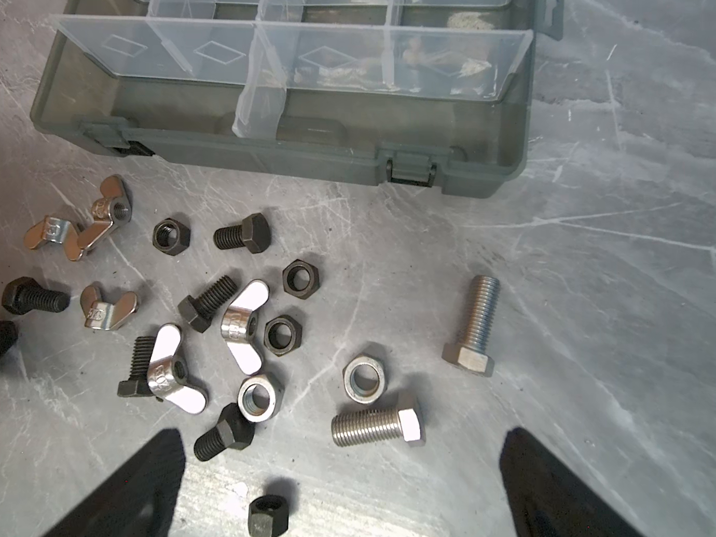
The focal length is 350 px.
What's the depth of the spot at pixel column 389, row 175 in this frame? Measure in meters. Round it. I'd say 0.19 m.
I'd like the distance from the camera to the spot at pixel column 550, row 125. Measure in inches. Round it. The spot at pixel column 550, row 125 sits about 9 in away.
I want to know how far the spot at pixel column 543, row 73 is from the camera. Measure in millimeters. About 224 mm.
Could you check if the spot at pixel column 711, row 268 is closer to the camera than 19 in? yes
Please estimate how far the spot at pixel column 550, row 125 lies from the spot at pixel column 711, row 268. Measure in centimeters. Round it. About 11 cm apart.
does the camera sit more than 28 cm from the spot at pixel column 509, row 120 no
